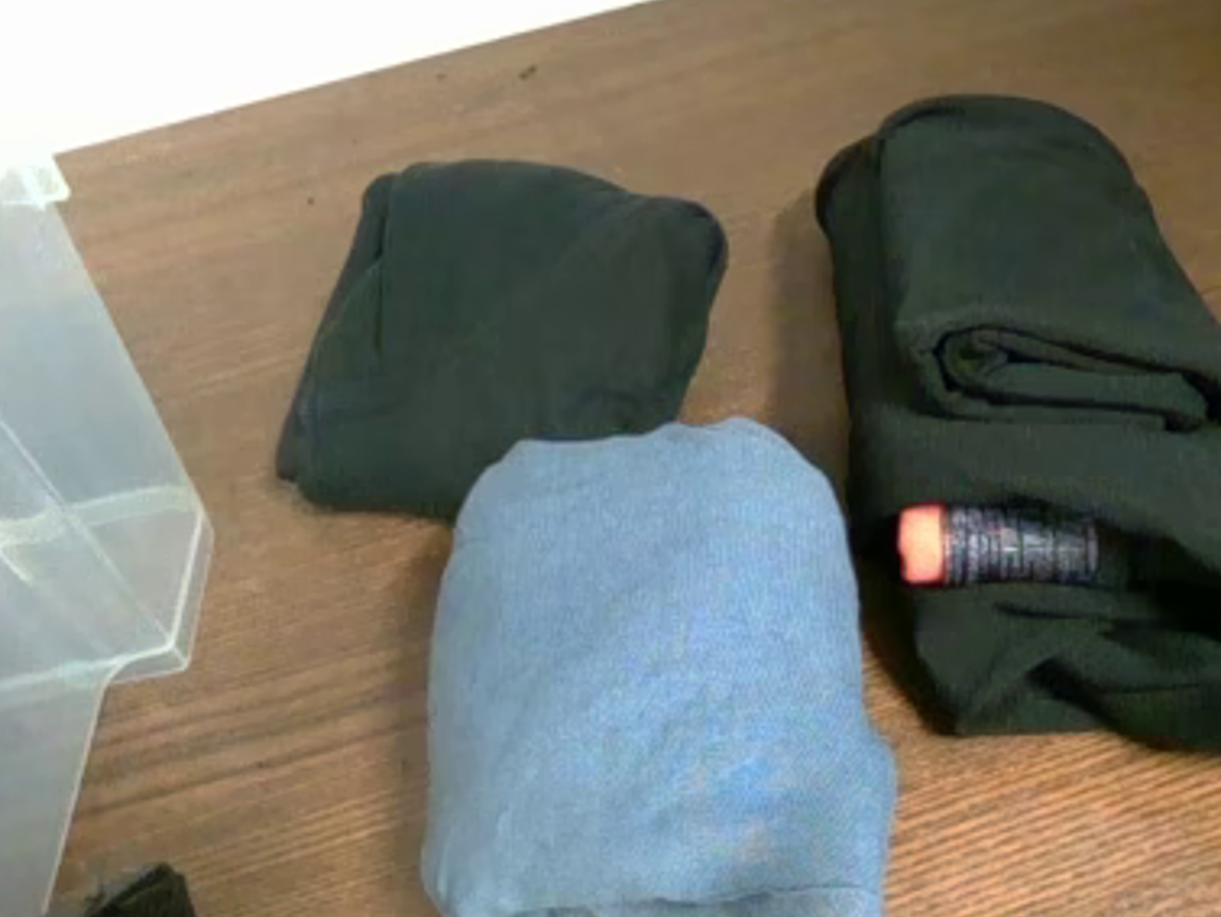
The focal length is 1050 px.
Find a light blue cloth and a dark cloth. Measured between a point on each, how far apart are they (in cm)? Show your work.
Light blue cloth: at (659, 805), depth ~ 18.3 cm
Dark cloth: at (529, 280), depth ~ 30.1 cm
Gap in the image plane ~ 12.7 cm
Depth gap = 30.1 - 18.3 = 11.8 cm
Distance = sqrt(gap in the image plane**2 + depth gap**2) = sqrt(12.7**2 + 11.8**2) = 17.3 cm
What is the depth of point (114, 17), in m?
0.507
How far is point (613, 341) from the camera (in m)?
0.296
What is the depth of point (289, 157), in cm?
49.8
